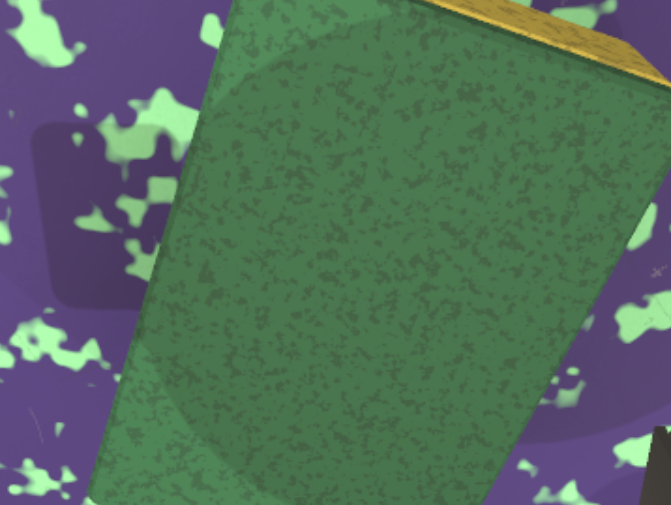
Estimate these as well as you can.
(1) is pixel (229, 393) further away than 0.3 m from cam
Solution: no
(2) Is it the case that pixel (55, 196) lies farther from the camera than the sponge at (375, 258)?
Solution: yes
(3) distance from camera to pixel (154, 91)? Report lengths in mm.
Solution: 143 mm
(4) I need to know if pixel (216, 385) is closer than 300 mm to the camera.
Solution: yes
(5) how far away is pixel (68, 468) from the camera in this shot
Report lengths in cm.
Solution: 18.4 cm
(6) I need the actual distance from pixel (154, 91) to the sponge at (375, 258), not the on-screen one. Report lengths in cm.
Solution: 4.9 cm
